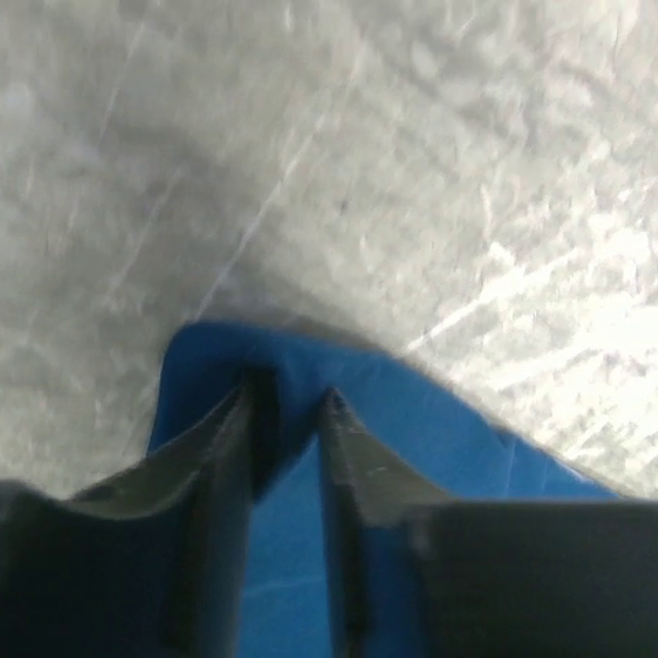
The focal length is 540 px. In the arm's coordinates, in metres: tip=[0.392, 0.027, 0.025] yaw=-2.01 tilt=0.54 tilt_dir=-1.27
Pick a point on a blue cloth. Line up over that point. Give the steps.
Blue cloth: pixel (440, 435)
Spot straight below the gripper: (277, 379)
Offset right in the image ~ 0.065 m
Offset up in the image ~ -0.045 m
Image right, in the arm's axes = (cos(yaw), sin(yaw)) = (cos(-2.01), sin(-2.01)) = (-0.425, -0.905)
Image up, in the arm's axes = (-sin(yaw), cos(yaw)) = (0.905, -0.425)
Move = offset right * image right + offset up * image up = 0.065 * (-0.425, -0.905) + (-0.045) * (0.905, -0.425) = (-0.068, -0.040) m
Target = tip + move = (0.392, 0.027) + (-0.068, -0.040) = (0.324, -0.013) m
Length of the move = sqrt((-0.068)**2 + (-0.040)**2) = 0.079 m
Lined up before moving (within 0.02 m)? 0.079 >= 0.02, so no
